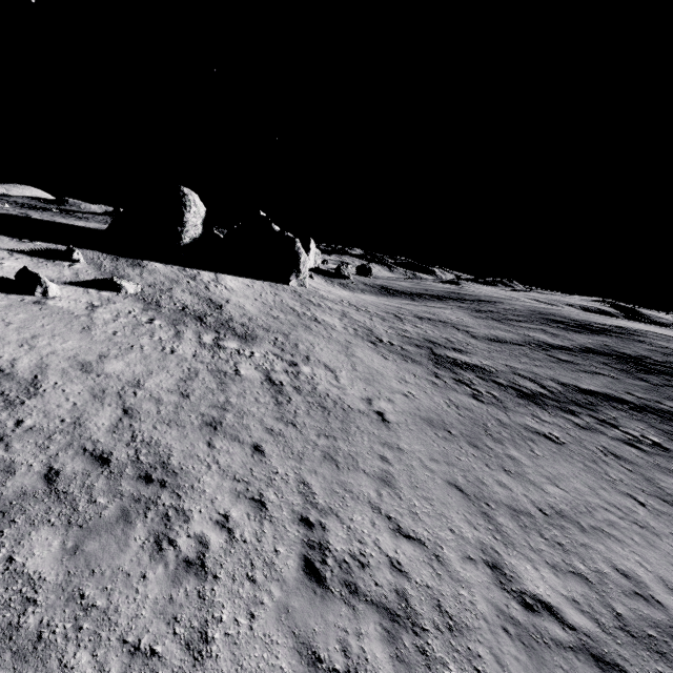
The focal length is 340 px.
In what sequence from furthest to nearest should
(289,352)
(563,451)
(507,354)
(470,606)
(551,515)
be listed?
(507,354) > (289,352) > (563,451) > (551,515) > (470,606)

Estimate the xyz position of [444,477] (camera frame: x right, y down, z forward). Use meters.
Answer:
(3.64, 4.77, 11.35)

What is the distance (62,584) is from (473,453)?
1255 centimetres

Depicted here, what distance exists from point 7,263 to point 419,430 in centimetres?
2368

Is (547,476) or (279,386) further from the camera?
(279,386)

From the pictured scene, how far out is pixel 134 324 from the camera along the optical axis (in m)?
17.5

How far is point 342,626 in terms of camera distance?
6.20m

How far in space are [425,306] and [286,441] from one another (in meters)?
52.2

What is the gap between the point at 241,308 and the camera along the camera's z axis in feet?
84.5

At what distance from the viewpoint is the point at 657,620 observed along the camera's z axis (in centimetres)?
761

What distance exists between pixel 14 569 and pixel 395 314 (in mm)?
35733

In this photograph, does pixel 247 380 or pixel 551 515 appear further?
pixel 247 380

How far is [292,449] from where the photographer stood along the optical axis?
11117 millimetres

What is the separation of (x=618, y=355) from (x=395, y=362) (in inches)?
1042

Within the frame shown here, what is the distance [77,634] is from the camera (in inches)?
204

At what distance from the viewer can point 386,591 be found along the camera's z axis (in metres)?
7.05

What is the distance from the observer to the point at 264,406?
525 inches

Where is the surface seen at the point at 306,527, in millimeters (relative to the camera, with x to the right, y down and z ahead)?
(-731, 4653, 8203)

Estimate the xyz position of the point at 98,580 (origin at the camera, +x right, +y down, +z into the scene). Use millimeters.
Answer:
(-4219, 4331, 5961)

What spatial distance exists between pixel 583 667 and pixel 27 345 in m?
18.4

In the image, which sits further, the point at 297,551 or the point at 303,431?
the point at 303,431

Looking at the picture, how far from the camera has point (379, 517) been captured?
9016 mm

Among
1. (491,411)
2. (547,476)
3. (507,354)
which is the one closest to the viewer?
(547,476)
